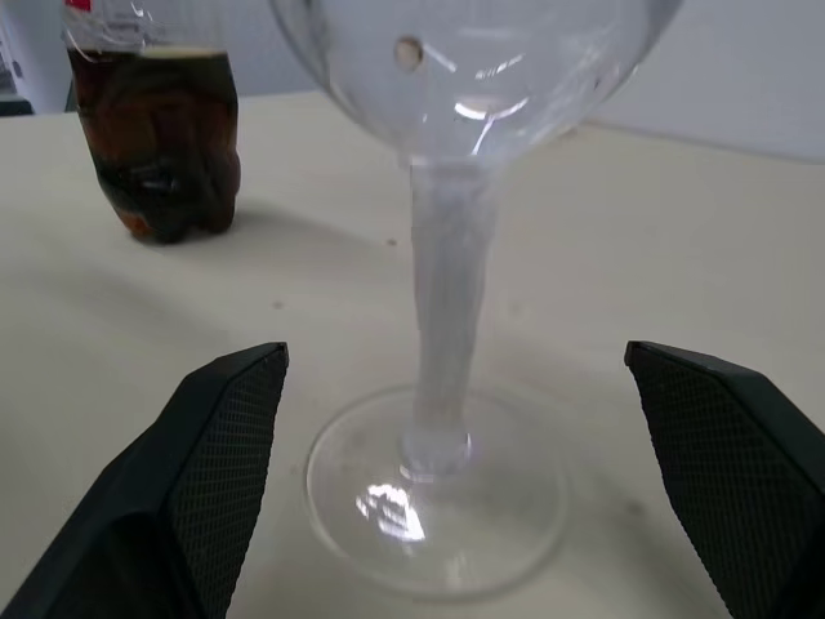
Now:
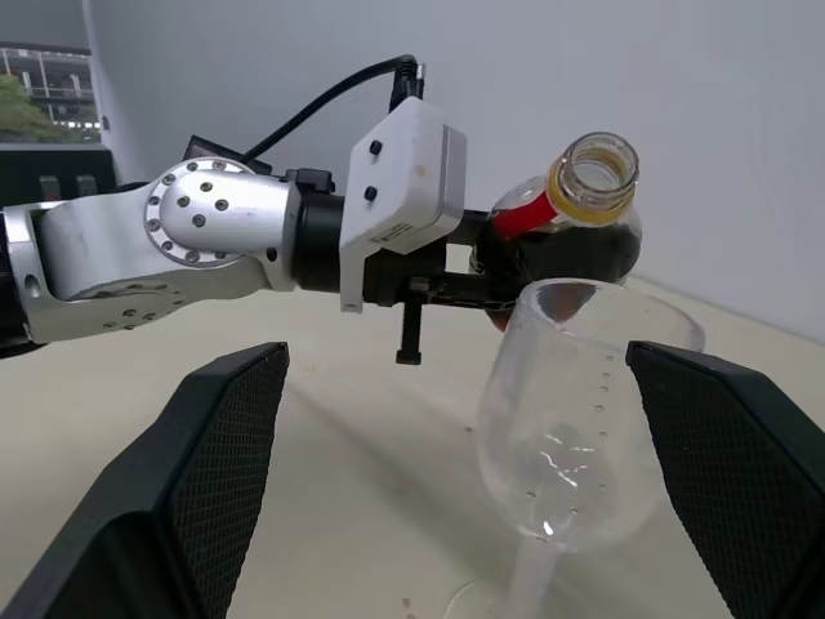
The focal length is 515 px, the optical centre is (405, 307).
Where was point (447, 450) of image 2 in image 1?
[359, 287]
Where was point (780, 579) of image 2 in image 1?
on the gripper
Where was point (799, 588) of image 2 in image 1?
on the gripper
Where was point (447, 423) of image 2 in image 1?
[362, 262]
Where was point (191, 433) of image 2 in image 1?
on the gripper
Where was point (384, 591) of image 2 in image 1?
hidden
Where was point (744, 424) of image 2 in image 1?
on the gripper
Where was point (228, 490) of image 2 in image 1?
on the gripper
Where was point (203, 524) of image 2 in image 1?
on the gripper
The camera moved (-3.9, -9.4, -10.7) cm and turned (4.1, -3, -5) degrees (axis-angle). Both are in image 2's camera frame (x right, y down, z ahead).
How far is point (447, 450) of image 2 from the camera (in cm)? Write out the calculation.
Match in image 1: (359, 287)
Lens distortion: small
With the camera's turn undone = (359, 287) rotated by (-4.1, 3, 5) degrees = (386, 321)
Shift in y = 321 - 450 = -129 px
Pixels from centre = 321 - 307 = 14 px
Depth = (focal length × move down - pixels from centre × move ahead) / shift = (515 × (-9.4) - 14 × (-10.7)) / (-129) = (-4841 - (-149.8)) / (-129) = -4691.2 / (-129) = 36.4 cm
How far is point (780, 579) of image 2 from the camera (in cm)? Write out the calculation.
Match in image 1: it moves with the camera, so can't triangulate
Depth ≈ 6.2 cm
